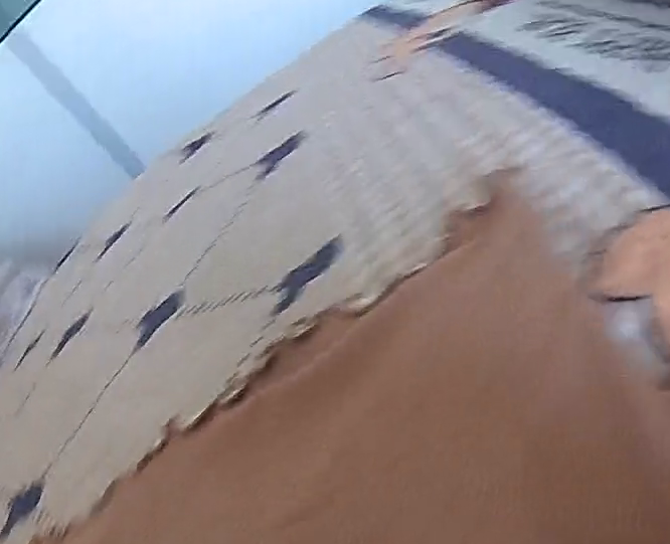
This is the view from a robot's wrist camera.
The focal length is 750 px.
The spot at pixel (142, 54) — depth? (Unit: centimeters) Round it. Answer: 160 cm
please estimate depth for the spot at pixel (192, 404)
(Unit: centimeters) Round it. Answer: 47 cm
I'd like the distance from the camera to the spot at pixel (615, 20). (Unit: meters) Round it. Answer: 0.47 m
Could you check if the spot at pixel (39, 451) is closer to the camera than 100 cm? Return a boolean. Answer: true
